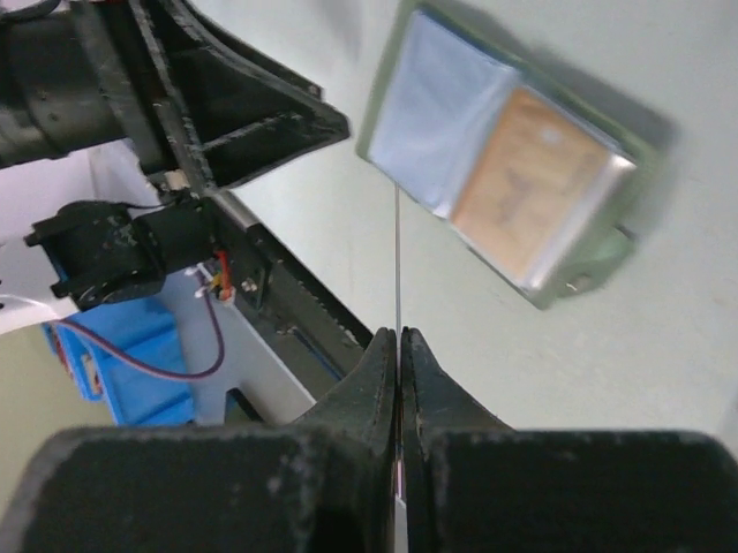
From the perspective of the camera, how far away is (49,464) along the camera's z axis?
0.035 m

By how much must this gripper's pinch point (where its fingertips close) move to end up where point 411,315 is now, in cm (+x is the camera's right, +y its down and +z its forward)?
(2.1, 1.0, 20.8)

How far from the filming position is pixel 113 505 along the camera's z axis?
32mm

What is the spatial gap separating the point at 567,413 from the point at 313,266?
233mm

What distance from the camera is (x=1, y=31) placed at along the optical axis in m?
0.210

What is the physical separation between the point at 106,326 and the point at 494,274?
57.0 centimetres

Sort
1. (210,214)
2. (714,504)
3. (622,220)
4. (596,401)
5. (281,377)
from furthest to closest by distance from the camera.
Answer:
(281,377)
(210,214)
(596,401)
(622,220)
(714,504)

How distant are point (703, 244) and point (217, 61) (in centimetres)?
22.5

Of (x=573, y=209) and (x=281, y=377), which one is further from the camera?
(x=281, y=377)

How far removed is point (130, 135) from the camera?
223 millimetres

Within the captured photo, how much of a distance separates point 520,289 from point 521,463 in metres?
0.250

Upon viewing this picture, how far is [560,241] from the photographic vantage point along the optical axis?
23.8 cm

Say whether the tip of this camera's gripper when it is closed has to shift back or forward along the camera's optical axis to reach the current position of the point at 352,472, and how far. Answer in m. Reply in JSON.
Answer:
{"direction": "back", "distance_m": 0.107}

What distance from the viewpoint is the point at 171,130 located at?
0.722ft

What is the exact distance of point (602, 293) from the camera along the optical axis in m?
0.244

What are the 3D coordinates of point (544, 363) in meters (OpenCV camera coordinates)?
(0.104, 0.051, 0.286)

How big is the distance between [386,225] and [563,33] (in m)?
0.164

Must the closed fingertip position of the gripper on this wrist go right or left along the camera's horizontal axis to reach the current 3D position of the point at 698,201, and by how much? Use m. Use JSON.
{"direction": "right", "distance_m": 0.128}

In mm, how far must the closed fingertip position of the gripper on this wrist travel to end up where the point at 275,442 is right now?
116

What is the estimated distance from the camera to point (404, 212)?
1.063ft

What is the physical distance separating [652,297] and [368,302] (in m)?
0.211

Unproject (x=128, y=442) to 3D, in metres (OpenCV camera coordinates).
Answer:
(-0.016, 0.011, 0.035)

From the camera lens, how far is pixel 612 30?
19.8 centimetres

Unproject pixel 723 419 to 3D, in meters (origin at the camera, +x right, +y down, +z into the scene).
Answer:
(0.168, 0.068, 0.222)

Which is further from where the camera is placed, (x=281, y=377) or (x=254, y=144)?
(x=281, y=377)

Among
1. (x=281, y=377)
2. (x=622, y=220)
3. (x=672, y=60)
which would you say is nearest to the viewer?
(x=672, y=60)
